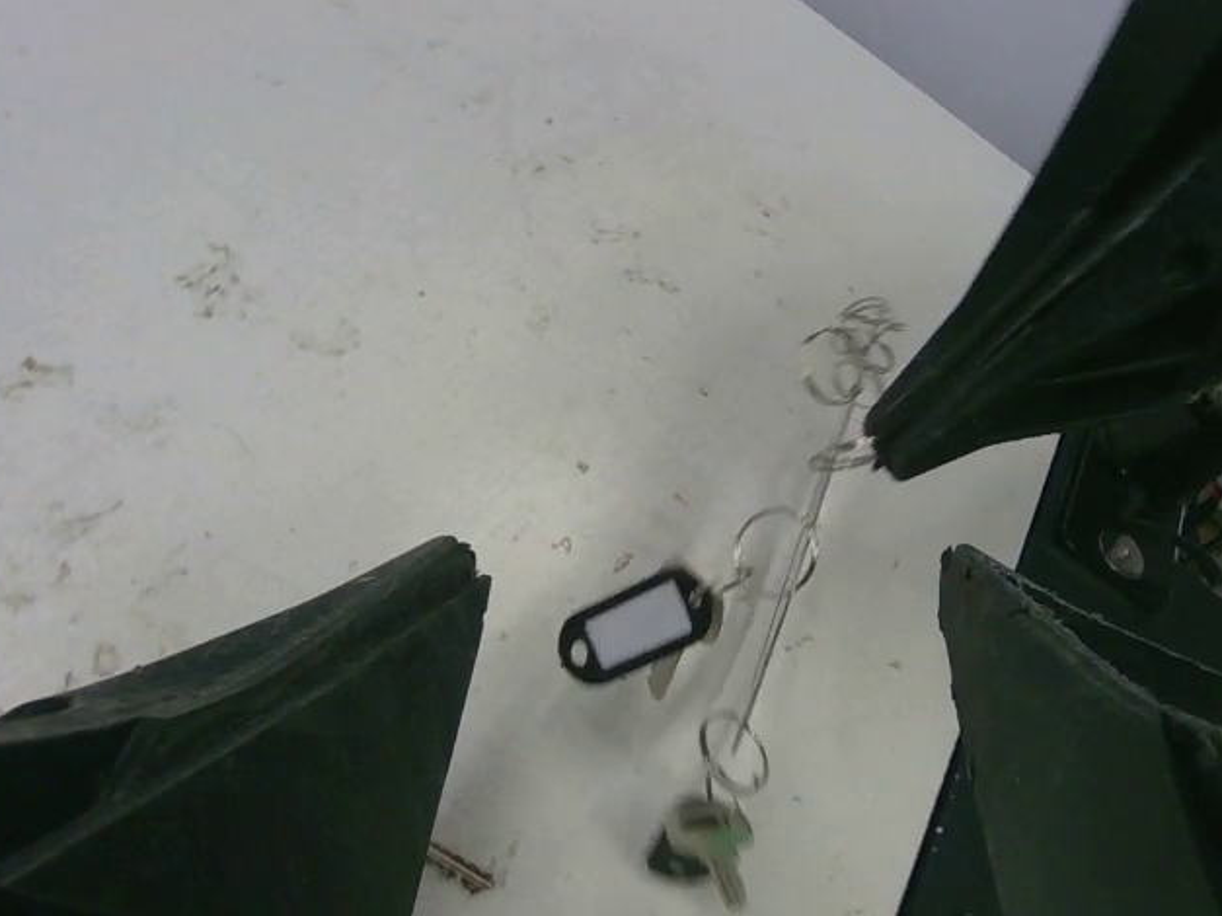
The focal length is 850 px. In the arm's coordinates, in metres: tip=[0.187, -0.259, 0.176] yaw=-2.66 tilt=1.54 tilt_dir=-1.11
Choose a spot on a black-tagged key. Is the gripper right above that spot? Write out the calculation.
Black-tagged key: at (609, 655)
Spot straight below the gripper: (508, 794)
Offset right in the image ≈ 0.009 m
Offset up in the image ≈ 0.022 m
Image right, in the arm's axes = (cos(yaw), sin(yaw)) = (cos(-2.66), sin(-2.66)) = (-0.886, -0.463)
Image up, in the arm's axes = (-sin(yaw), cos(yaw)) = (0.463, -0.886)
Move = offset right × image right + offset up × image up = 0.009 × (-0.886, -0.463) + 0.022 × (0.463, -0.886) = (0.002, -0.024) m
New position = tip + move = (0.187, -0.259) + (0.002, -0.024) = (0.189, -0.283) m
Distance to move = √(0.002² + (-0.024)²) = 0.024 m
Lined up (within 0.02 m)? 0.024 ≥ 0.02, so no
